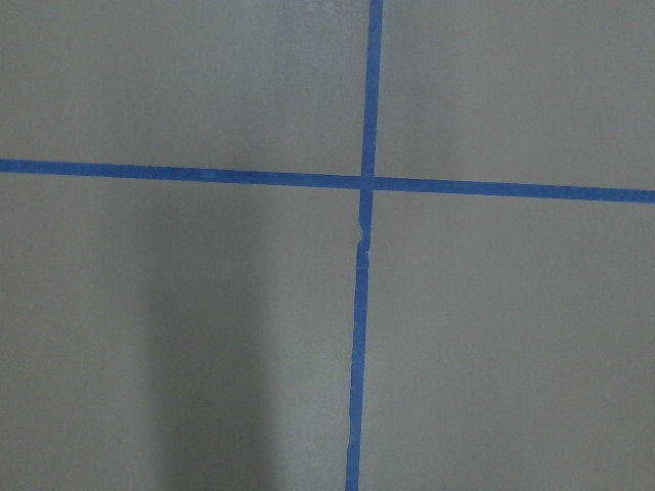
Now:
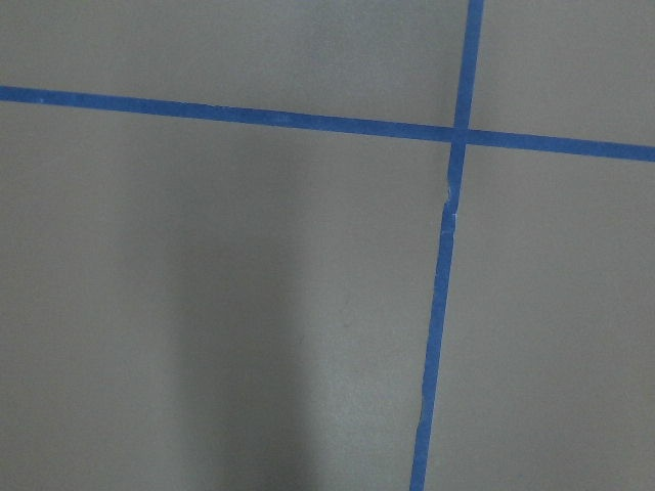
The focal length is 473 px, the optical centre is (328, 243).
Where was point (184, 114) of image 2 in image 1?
[121, 174]
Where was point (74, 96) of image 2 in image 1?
[20, 162]
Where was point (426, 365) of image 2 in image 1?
[351, 390]
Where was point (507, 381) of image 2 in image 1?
[425, 400]
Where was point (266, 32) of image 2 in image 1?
[192, 100]
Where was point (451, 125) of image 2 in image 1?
[359, 174]
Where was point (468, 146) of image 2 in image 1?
[374, 192]
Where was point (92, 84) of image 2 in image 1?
[37, 151]
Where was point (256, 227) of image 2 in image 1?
[190, 272]
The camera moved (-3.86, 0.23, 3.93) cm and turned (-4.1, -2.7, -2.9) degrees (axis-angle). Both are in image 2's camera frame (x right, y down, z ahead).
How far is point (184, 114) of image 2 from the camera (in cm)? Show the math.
In image 1: (121, 174)
Lens distortion: small
With the camera's turn undone = (121, 174) rotated by (4.1, 2.7, 2.9) degrees = (149, 131)
Parallax in x = 149 - 184 = -35 px
Pixels from centre = 149 - 328 = -179 px
Depth = (focal length * move right - pixels from centre * move ahead) / parallax = (473 * (-3.86) - (-179) * 3.93) / (-35) = (-1825.78 - (-703.47)) / (-35) = -1122.31 / (-35) = 32.1 cm
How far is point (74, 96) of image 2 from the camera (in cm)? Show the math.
In image 1: (20, 162)
Lens distortion: small
With the camera's turn undone = (20, 162) rotated by (4.1, 2.7, 2.9) degrees = (51, 115)
Parallax in x = 51 - 74 = -23 px
Pixels from centre = 51 - 328 = -277 px
Depth = (focal length * move right - pixels from centre * move ahead) / parallax = (473 * (-3.86) - (-277) * 3.93) / (-23) = (-1825.78 - (-1088.61)) / (-23) = -737.17 / (-23) = 32.1 cm
